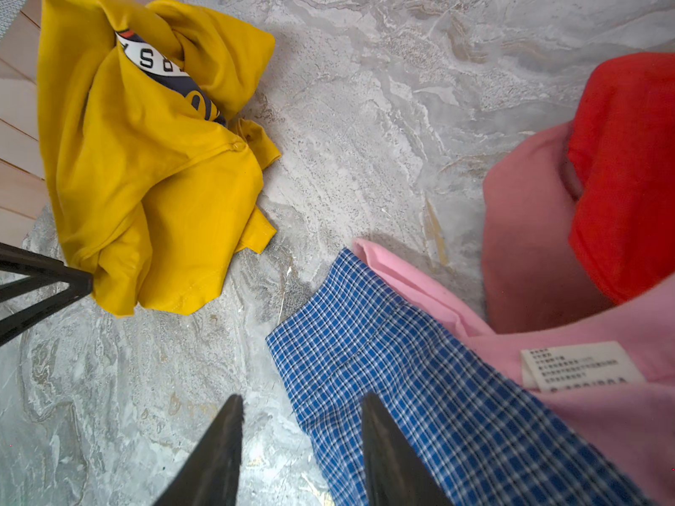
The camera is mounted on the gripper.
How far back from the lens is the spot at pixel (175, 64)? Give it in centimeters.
21
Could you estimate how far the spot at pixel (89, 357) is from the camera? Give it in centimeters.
27
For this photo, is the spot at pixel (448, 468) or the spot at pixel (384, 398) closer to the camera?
spot at pixel (448, 468)
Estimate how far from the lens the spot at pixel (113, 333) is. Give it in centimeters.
27
